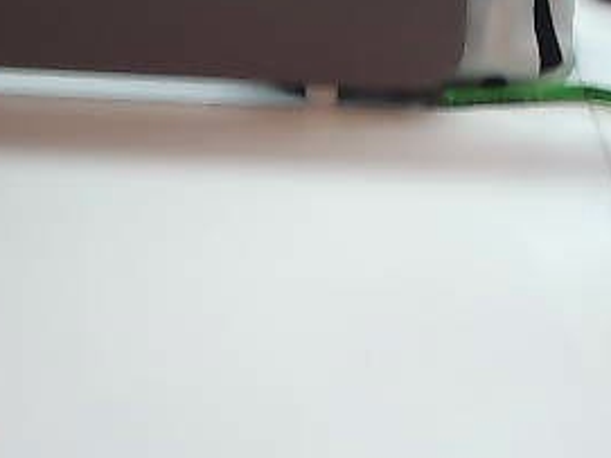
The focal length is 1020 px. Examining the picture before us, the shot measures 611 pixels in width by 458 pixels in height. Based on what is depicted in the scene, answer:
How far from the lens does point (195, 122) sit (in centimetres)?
70.8

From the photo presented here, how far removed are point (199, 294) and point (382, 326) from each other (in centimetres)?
9.3

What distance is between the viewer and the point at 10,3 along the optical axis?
2.341ft

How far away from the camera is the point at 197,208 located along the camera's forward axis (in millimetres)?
594

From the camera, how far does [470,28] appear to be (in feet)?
2.429

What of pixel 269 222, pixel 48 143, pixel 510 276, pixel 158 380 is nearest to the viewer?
pixel 158 380

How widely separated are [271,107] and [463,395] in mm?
348

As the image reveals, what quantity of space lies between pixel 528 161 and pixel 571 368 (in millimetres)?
224

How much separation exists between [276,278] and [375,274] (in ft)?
0.167

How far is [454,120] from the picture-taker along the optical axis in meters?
0.713

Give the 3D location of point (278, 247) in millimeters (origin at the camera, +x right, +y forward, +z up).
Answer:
(-14, 552, -10)

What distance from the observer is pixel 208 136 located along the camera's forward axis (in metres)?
0.688

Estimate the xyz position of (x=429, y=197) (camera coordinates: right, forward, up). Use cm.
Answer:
(7.4, 60.7, 1.9)

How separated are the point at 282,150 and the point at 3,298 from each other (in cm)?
22.1

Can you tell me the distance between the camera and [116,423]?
42.6 cm

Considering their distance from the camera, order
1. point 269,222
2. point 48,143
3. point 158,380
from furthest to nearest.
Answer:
point 48,143 > point 269,222 > point 158,380

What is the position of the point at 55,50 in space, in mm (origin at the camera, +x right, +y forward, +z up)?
(-175, 727, 125)

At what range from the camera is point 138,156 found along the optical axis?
659 millimetres

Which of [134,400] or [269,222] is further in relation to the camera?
[269,222]

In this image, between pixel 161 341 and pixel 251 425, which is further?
pixel 161 341

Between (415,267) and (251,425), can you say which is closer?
(251,425)

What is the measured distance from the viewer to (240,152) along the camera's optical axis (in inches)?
26.19

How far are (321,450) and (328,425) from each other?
1.5cm
